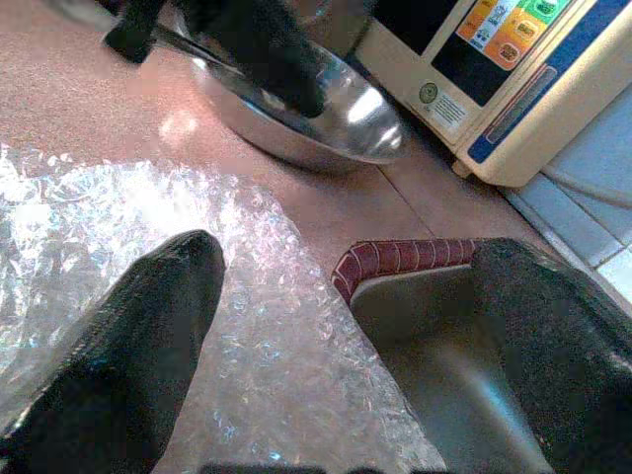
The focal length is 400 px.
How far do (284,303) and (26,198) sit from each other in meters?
0.073

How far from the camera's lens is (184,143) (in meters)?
0.196

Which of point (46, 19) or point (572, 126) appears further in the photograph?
point (572, 126)

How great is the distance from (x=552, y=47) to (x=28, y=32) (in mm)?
344

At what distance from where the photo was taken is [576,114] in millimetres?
330

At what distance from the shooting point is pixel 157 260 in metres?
0.078

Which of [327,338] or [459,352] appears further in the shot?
[459,352]

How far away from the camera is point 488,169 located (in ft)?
1.122

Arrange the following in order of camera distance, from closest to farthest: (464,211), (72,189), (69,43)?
(72,189) < (69,43) < (464,211)

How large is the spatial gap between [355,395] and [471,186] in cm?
34.4

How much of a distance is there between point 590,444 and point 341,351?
0.052 m

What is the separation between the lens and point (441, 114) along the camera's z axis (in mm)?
365

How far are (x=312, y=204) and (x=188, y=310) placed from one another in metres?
0.144

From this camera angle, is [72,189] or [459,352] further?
[459,352]

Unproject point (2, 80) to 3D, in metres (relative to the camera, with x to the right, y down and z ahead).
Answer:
(-0.128, -0.061, 0.161)

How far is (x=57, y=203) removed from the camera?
104mm

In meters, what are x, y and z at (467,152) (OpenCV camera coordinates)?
(0.137, -0.070, 0.351)

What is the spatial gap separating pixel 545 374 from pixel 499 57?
326 millimetres

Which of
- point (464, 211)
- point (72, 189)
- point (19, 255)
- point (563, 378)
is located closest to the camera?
point (563, 378)

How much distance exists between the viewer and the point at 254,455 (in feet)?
0.263

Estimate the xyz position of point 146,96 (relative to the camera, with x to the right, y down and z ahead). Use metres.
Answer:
(-0.089, -0.071, 0.208)

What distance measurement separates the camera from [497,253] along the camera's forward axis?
3.60 inches

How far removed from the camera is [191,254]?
0.084 meters
